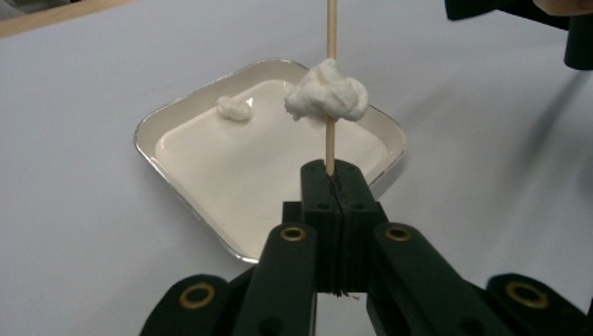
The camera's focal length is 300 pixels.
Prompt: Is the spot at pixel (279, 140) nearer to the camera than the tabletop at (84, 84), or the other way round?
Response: the spot at pixel (279, 140)

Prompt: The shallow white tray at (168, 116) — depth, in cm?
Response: around 22.6 centimetres

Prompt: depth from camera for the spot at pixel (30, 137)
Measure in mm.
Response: around 223 millimetres

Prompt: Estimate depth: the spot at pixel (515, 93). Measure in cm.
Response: around 28.8 centimetres

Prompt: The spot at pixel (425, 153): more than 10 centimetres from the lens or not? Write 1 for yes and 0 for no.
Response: 1

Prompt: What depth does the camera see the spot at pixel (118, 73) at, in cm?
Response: around 27.9 centimetres

